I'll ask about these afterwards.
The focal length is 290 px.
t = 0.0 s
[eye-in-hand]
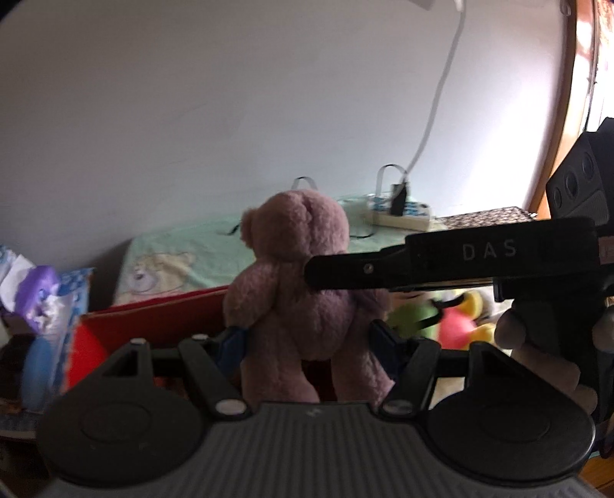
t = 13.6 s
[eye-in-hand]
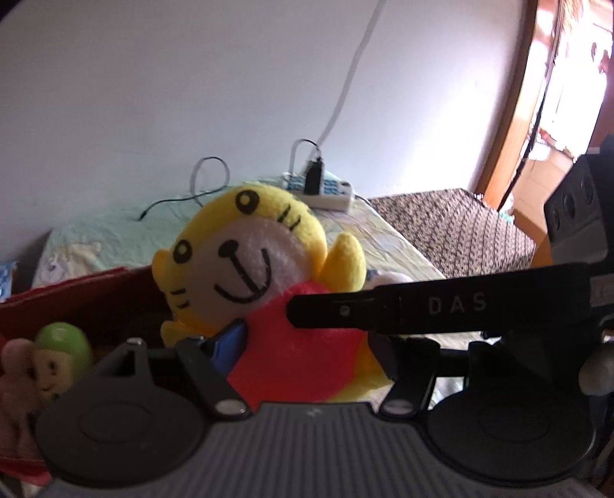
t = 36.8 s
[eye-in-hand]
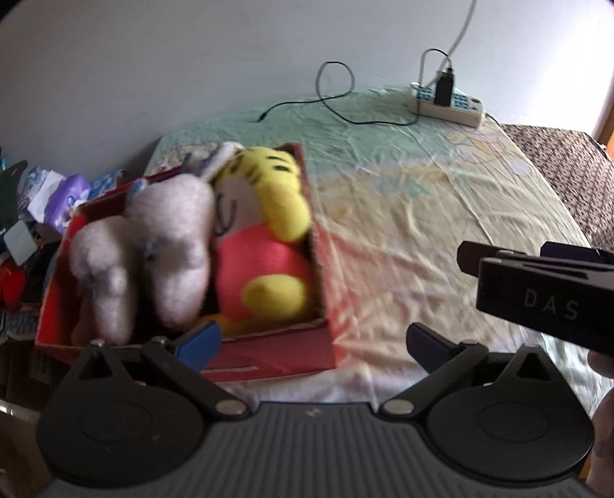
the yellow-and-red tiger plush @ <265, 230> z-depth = 207 millimeters
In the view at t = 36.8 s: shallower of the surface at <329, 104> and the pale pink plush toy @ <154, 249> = the pale pink plush toy @ <154, 249>
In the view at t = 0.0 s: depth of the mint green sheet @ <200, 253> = 543 millimeters
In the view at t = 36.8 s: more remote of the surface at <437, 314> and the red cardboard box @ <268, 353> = the surface at <437, 314>
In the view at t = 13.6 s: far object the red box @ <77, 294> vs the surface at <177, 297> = the red box @ <77, 294>
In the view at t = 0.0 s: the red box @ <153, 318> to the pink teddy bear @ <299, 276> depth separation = 137 millimeters
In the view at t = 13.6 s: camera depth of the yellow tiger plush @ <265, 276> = 154 millimeters
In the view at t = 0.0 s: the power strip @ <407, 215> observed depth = 621 millimeters
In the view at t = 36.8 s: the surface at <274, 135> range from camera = 484 millimeters
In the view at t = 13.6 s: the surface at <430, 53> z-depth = 615 millimeters
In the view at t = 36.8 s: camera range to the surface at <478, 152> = 431 millimeters
